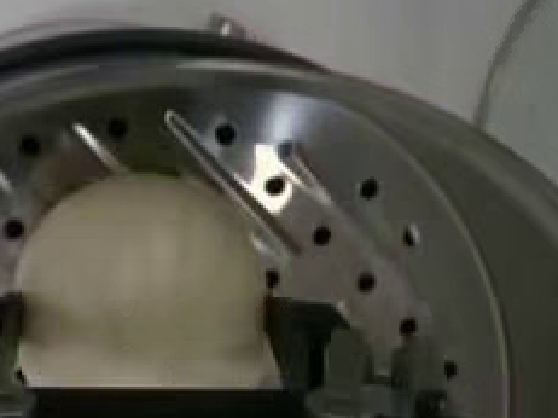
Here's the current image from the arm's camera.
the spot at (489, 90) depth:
453 millimetres
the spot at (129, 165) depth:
245 millimetres
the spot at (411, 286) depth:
293 millimetres
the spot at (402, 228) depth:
284 millimetres
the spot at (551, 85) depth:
465 millimetres
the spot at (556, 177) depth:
482 millimetres
